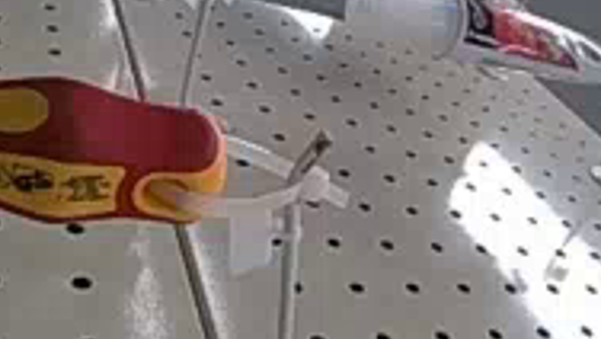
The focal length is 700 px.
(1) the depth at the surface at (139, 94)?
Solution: Roughly 379 millimetres from the viewpoint.
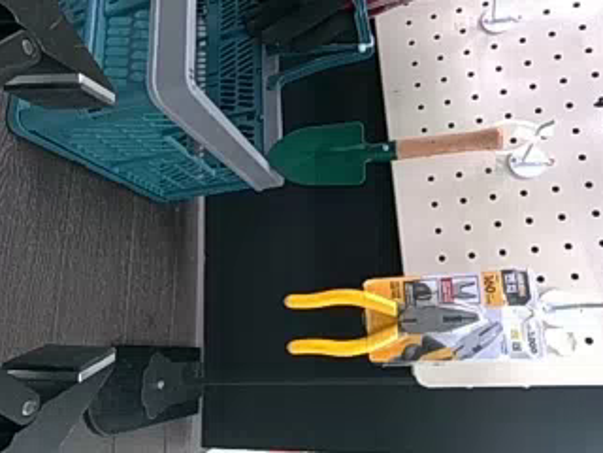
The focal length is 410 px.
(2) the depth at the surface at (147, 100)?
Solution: Roughly 277 millimetres from the viewpoint.
